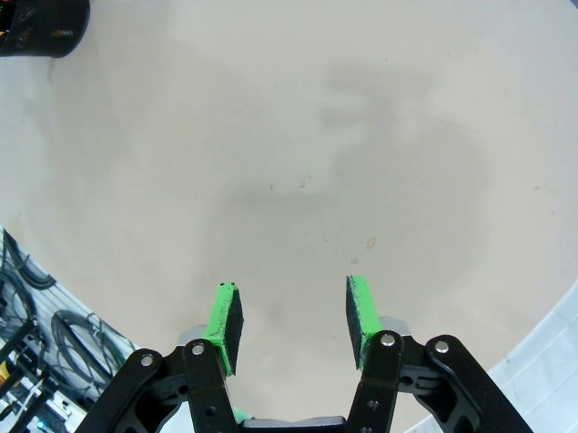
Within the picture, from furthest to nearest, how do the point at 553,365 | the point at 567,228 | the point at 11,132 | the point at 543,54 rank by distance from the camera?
1. the point at 553,365
2. the point at 11,132
3. the point at 567,228
4. the point at 543,54

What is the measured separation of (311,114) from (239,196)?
0.311 ft

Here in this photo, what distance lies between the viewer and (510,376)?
2.428 ft

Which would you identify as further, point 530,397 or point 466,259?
point 530,397

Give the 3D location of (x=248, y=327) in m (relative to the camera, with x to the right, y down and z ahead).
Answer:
(-0.043, 0.118, 0.338)

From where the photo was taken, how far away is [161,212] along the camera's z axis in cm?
30.6

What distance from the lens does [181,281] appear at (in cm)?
33.0

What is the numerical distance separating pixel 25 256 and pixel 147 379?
2.298ft

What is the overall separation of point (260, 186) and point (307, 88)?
93 millimetres

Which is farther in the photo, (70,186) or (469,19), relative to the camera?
(70,186)

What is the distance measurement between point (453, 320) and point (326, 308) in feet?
0.449

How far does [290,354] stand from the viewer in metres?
0.344

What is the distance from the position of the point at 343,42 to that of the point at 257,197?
151 mm

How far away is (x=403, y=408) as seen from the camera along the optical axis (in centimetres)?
35.7

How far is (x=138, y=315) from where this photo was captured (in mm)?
356

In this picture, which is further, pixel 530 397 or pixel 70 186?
pixel 530 397

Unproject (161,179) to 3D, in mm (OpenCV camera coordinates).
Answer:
(-120, -35, 294)

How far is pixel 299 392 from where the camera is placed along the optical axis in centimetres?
36.5

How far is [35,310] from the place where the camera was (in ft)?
1.985

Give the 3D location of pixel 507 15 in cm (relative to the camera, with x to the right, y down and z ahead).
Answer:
(18.8, -17.5, 20.1)

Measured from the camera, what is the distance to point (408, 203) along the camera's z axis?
271 millimetres

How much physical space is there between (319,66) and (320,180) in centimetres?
9.5

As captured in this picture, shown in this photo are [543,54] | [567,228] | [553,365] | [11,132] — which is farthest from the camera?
[553,365]
